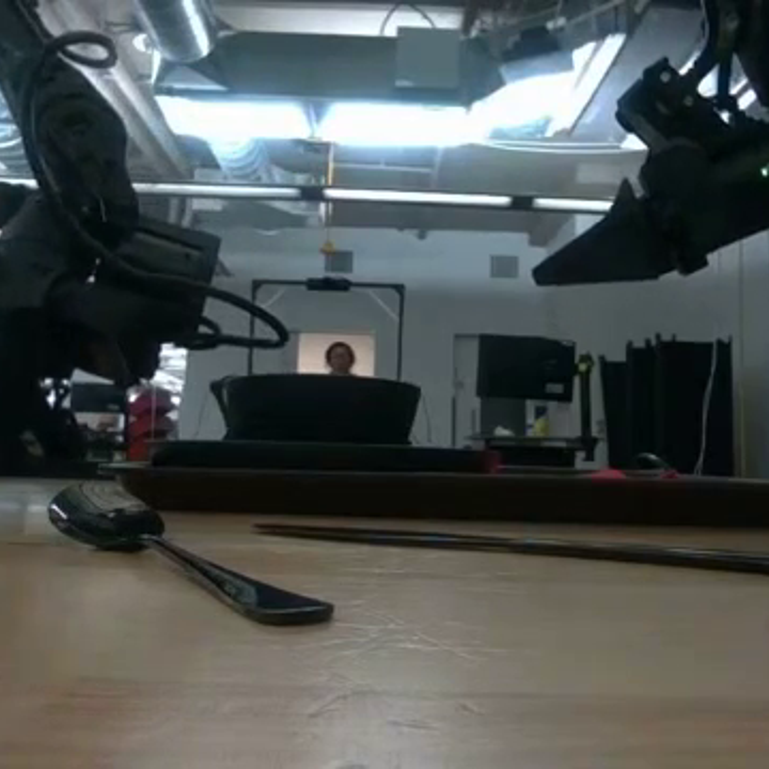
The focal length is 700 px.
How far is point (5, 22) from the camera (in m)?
0.44
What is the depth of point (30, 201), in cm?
44.1
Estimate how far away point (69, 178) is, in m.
0.44
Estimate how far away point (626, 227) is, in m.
0.41
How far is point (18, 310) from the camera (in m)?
0.38
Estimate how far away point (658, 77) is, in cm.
37.8
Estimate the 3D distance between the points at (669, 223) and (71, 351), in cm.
33.2
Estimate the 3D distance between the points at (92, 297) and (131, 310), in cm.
2.4
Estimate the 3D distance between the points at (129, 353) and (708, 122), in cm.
34.6
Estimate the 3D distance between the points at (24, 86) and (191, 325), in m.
0.18
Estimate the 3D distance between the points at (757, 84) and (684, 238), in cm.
14.0
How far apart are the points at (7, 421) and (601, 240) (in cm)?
35.2
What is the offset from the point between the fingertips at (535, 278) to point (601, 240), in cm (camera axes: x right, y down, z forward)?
3.3, -1.8, -2.9
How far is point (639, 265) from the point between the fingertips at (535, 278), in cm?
6.6
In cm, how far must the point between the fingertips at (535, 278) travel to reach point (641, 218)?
7.8
